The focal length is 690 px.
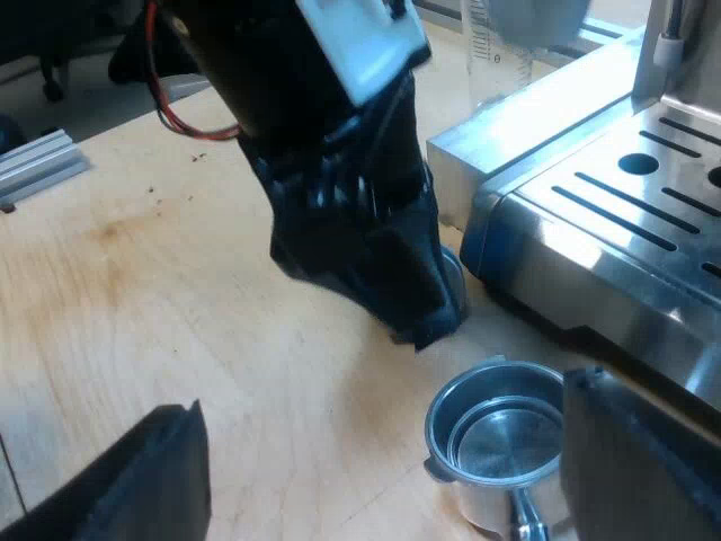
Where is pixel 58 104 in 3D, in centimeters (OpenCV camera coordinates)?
(-100.5, -57.4, 223.1)

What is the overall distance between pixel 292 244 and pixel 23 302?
28.0 centimetres

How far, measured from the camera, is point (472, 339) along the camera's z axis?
341 millimetres

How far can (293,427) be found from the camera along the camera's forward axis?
0.318 meters

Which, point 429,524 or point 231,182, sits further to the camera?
point 231,182

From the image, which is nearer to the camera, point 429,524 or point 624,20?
point 429,524

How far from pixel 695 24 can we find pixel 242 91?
23.9 centimetres

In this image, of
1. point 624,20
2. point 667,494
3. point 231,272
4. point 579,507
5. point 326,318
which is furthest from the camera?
point 624,20

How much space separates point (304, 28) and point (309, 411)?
7.17 inches

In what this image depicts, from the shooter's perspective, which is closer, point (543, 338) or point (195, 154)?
point (543, 338)

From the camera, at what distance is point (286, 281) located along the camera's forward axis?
39.6 cm

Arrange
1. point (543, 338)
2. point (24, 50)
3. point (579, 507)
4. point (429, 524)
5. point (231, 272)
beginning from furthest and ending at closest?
point (24, 50) → point (231, 272) → point (543, 338) → point (429, 524) → point (579, 507)

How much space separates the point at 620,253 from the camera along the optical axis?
0.289 metres

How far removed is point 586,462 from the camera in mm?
104

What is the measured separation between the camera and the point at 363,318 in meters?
0.363

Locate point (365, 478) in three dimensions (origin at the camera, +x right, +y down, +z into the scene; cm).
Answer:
(-0.2, 8.3, 29.3)

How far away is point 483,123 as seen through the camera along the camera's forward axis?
0.391m

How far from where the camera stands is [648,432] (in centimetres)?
8.8

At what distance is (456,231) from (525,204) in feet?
0.284

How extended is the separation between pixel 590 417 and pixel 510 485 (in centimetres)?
13.9

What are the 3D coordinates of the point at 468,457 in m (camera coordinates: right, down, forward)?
(0.037, 0.067, 0.266)

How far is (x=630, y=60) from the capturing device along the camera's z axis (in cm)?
41.9

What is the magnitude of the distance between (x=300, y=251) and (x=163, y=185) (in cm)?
31.6
